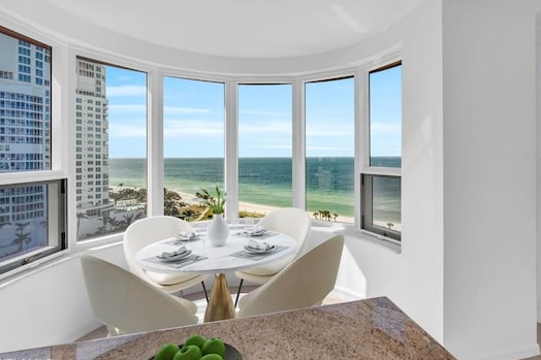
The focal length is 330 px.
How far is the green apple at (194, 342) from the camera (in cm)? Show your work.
Edges: (181, 346), (206, 339)
Actual span ≈ 6.2 cm
Span in the image = √((206 − 181)² + (346 − 339)²) = 26 px
Depth = focal length × actual span ÷ span in the image = 330 × 6.2 ÷ 26 = 78.7 cm
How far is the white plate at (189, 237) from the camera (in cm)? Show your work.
Edges: (176, 237), (199, 235)
Actual span ≈ 18.0 cm
Span in the image = √((199 − 176)² + (237 − 235)²) = 23 px
Depth = focal length × actual span ÷ span in the image = 330 × 18.0 ÷ 23 = 258.3 cm
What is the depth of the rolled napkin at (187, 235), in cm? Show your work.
Edges: (177, 236), (198, 235)
Actual span ≈ 17.7 cm
Span in the image = √((198 − 177)² + (236 − 235)²) = 21 px
Depth = focal length × actual span ÷ span in the image = 330 × 17.7 ÷ 21 = 278.1 cm
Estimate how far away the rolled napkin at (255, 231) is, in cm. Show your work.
Edges: (243, 232), (267, 230)
Actual span ≈ 20.3 cm
Span in the image = √((267 − 243)² + (232 − 230)²) = 24 px
Depth = focal length × actual span ÷ span in the image = 330 × 20.3 ÷ 24 = 279.1 cm
